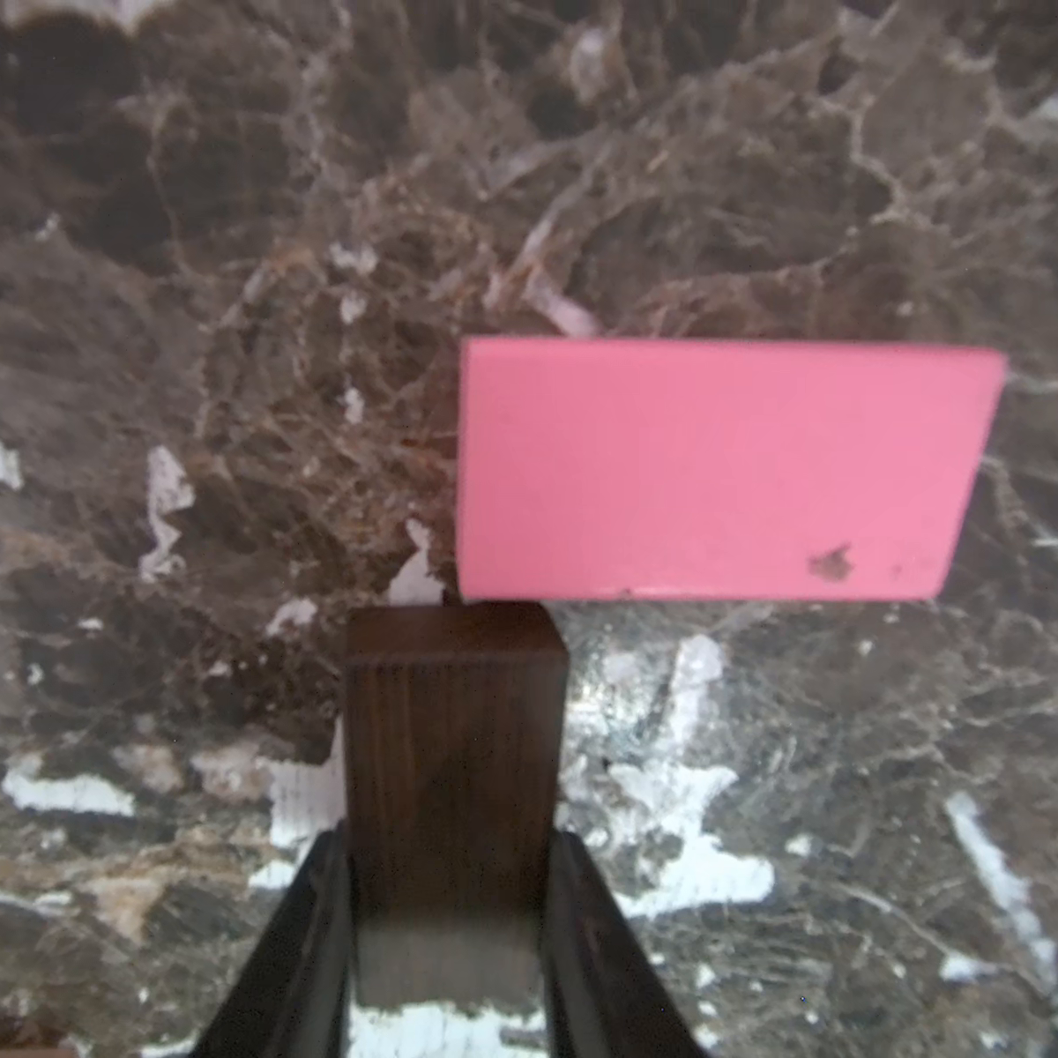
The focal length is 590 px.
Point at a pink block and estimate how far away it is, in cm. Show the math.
Pixel: (666, 468)
Opposite edges: (458, 467), (973, 475)
Span in the image = √((973 − 458)² + (475 − 467)²) = 515 px
True span ≈ 5.3 cm
Distance = focal length × true span / span in the image = 590 × 5.3 / 515 = 6.1 cm
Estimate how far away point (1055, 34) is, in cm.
6.1
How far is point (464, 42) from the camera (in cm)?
6.1
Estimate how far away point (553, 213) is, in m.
0.066
